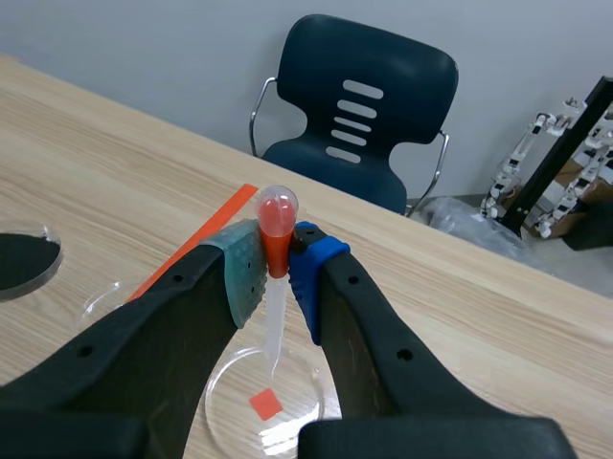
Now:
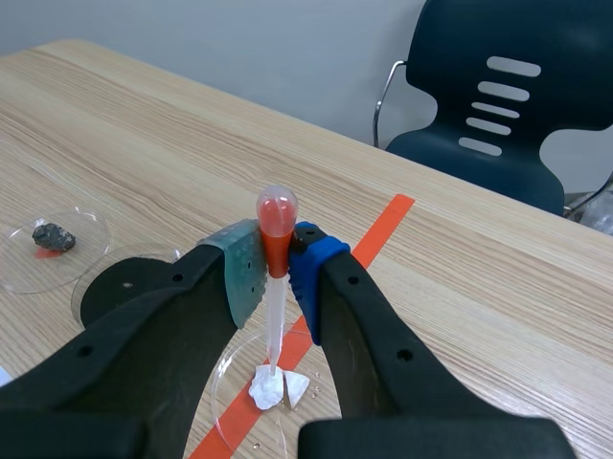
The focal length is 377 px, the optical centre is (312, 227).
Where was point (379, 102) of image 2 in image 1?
[254, 113]
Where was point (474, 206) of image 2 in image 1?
[306, 193]
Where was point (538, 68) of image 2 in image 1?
[381, 92]
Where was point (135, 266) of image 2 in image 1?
[2, 241]
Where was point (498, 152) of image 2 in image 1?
[357, 160]
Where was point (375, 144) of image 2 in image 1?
[253, 152]
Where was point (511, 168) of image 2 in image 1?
[367, 174]
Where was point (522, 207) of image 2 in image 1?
[342, 194]
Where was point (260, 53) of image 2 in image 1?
[141, 59]
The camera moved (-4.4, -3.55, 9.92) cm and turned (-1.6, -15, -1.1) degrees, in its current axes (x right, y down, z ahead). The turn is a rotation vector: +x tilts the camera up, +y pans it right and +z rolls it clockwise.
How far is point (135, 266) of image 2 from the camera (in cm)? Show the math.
Match in image 1: (2, 241)
Lens distortion: too large to triangulate
Depth ≈ 31.2 cm
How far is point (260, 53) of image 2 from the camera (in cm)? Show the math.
Match in image 1: (141, 59)
Lens distortion: small
Corrected for the turn = (141, 59) rotated by (1.6, 15, 1.1) degrees = (251, 58)
Parallax in x = 251 - 260 = -9 px, too small to triangulate
Depth ≈ 100.3 cm
